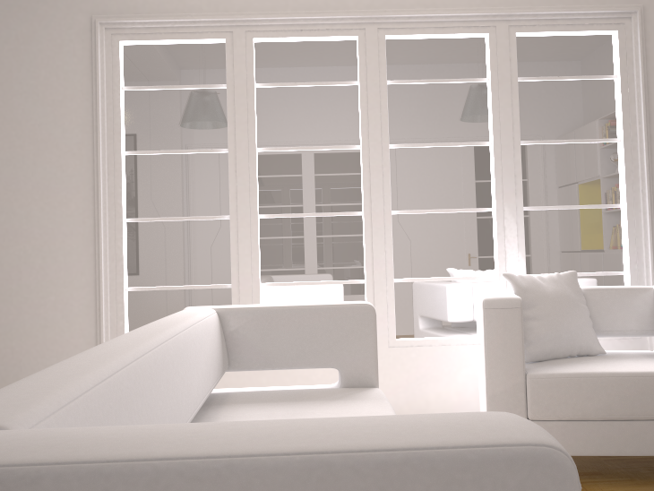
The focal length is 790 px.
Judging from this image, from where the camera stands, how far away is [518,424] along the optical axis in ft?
2.97

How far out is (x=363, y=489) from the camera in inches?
32.4

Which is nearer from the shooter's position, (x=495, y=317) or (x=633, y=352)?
(x=495, y=317)

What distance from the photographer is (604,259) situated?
15.9 feet

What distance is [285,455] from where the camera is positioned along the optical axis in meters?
0.83

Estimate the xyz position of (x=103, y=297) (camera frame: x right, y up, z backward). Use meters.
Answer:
(-1.31, -0.31, -4.67)

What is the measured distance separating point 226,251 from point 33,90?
58.6 inches

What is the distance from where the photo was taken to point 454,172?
4819mm

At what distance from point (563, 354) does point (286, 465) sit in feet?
11.0

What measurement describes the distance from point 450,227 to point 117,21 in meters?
2.34

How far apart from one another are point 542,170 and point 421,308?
1123mm

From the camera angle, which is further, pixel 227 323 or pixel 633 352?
pixel 633 352

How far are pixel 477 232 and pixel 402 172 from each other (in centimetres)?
58

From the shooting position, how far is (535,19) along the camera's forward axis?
4.80 metres

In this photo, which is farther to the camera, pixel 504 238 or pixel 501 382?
pixel 504 238

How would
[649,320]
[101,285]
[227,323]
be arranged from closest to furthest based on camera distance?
[227,323] → [649,320] → [101,285]

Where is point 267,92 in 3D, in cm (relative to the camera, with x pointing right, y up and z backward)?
(-36, 93, -480)

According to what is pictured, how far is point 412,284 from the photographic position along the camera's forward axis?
4807mm

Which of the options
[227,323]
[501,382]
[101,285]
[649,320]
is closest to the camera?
[227,323]

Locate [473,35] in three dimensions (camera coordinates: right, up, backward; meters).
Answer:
(0.90, 1.29, -4.83)

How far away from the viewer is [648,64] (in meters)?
4.81

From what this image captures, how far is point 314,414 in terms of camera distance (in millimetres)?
2658

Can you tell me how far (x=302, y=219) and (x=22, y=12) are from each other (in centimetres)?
208
